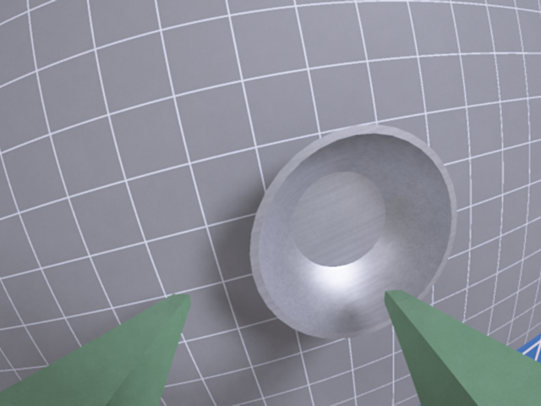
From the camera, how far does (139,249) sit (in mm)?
137

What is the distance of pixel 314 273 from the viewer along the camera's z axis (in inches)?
5.83

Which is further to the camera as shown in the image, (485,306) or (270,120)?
(485,306)

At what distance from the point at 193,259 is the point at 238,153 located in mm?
48

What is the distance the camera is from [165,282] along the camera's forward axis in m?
0.143

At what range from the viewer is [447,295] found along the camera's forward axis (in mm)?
178

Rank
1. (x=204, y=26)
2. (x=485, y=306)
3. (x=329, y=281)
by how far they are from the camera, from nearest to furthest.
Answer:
(x=204, y=26), (x=329, y=281), (x=485, y=306)

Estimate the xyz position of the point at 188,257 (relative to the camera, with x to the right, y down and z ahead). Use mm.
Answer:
(-35, 23, 142)

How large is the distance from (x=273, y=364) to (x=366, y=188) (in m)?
0.102

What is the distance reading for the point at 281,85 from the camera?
13.0cm

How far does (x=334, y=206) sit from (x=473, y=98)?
93 mm

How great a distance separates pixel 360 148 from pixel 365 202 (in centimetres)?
2.8

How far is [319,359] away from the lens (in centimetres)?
17.1

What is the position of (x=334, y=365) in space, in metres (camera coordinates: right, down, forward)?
(0.035, 0.091, 0.175)

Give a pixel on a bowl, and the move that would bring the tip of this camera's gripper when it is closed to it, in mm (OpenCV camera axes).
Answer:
(352, 230), offset (30, -24, 22)

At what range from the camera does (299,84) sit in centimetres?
13.1

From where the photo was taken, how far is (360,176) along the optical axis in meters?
0.142

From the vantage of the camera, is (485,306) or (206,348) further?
(485,306)
